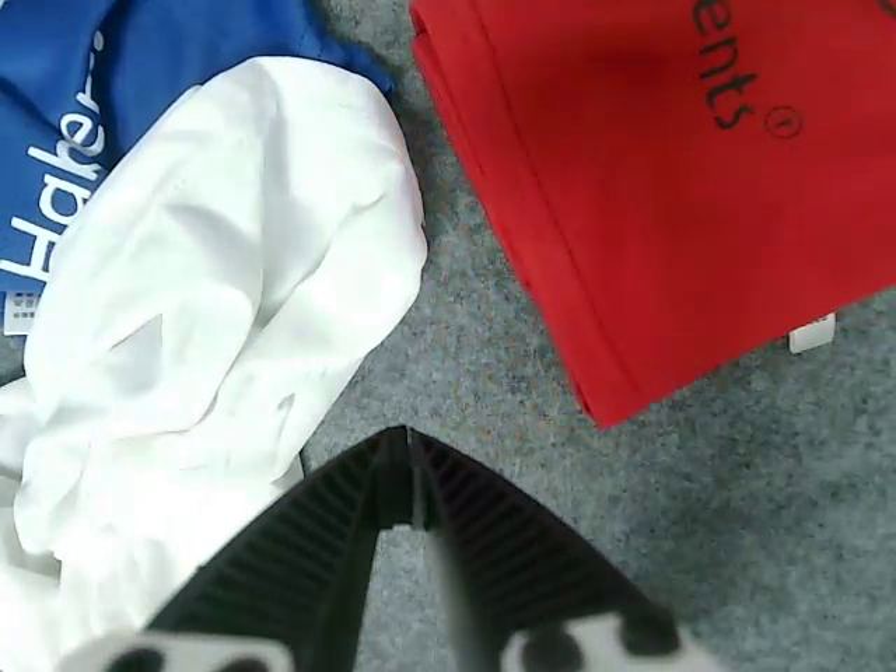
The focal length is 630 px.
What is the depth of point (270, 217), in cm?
20.1
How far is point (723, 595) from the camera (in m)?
0.253
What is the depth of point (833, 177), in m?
0.199
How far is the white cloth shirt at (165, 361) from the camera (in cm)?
19.3
